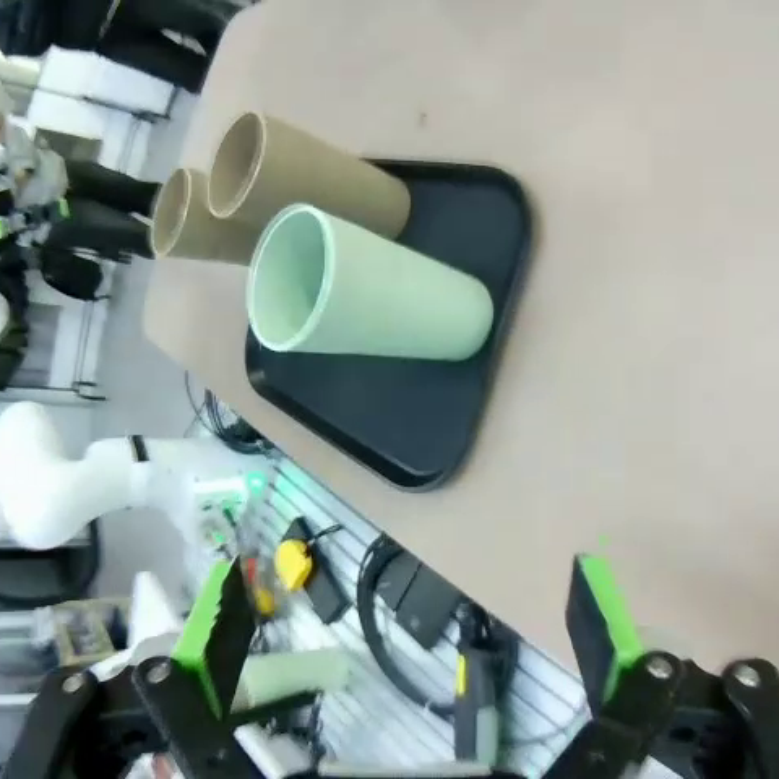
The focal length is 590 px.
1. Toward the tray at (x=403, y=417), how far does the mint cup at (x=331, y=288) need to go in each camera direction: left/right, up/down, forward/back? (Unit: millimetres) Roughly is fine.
right by 41 mm; down by 72 mm; forward by 175 mm
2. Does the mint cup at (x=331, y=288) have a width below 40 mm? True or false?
false
